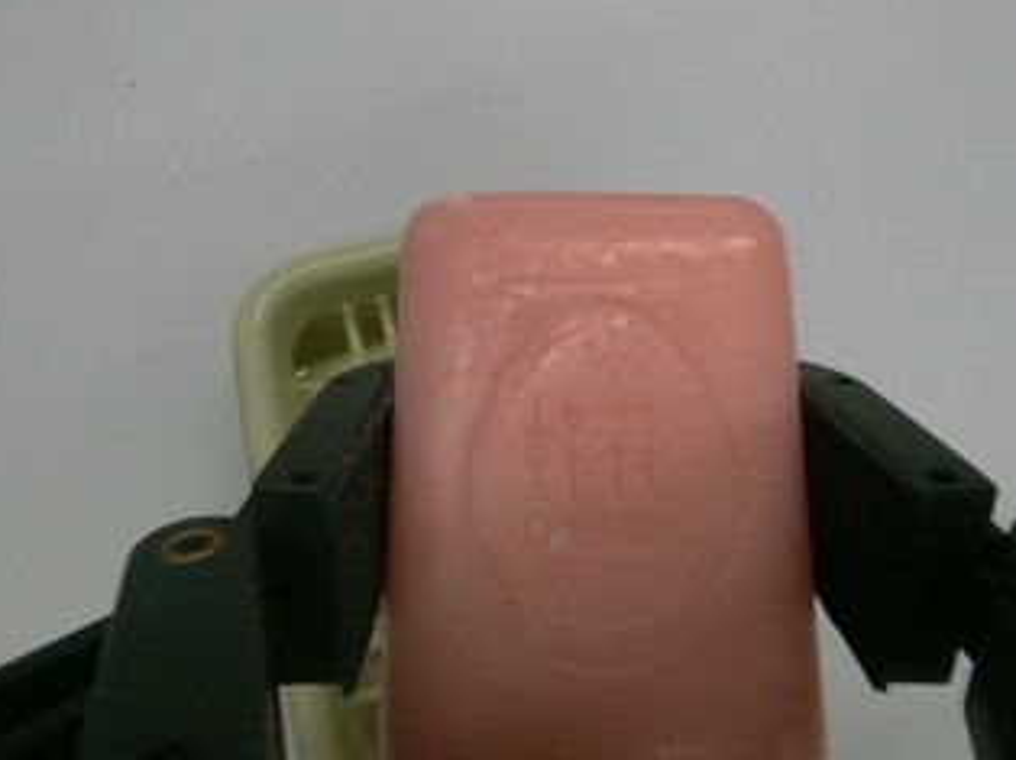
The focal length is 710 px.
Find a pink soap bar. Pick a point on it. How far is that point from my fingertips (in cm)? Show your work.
Where the fingertips would meet: pixel (571, 418), depth ≈ 11.4 cm
Pink soap bar: pixel (603, 629), depth ≈ 7.6 cm
Forward = object depth - fingertip depth = 7.6 - 11.4 = -3.8 cm
Right of the fingertips ≈ 0.0 cm
Down from the fingertips ≈ 2.1 cm
Straight-line distance = √(forward² + right² + down²) = √((-3.8)² + 0.0² + 2.1²) = 4.3 cm
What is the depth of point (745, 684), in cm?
7.6
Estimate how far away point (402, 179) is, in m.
0.208
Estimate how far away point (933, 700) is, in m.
0.158
